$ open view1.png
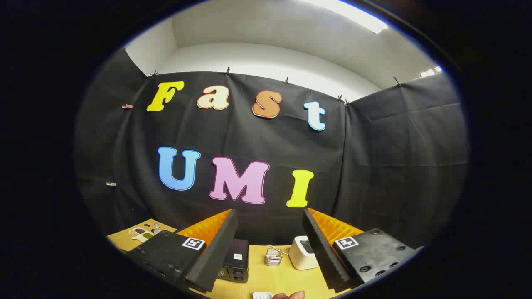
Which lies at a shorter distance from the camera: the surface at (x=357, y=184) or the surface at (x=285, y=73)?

surface at (x=357, y=184)

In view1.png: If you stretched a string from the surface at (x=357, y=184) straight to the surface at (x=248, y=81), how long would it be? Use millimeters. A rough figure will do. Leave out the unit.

1255

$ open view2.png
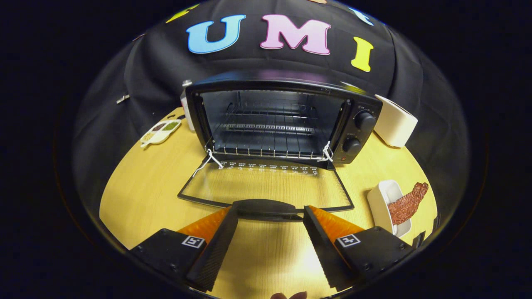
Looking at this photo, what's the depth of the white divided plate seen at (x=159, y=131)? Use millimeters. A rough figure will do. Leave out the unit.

367

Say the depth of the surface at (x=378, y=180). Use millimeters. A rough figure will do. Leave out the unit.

256

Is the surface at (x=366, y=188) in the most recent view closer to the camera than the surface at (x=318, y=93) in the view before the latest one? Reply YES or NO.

YES

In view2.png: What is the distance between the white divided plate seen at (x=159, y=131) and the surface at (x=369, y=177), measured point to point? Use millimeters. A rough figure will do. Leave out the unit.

669

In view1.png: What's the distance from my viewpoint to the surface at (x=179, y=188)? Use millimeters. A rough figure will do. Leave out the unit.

734

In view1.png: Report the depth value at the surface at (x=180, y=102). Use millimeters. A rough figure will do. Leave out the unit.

809

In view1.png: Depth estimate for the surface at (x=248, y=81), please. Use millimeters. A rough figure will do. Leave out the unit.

930

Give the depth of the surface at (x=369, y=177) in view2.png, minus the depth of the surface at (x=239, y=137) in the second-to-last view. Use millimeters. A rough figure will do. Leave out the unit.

-592

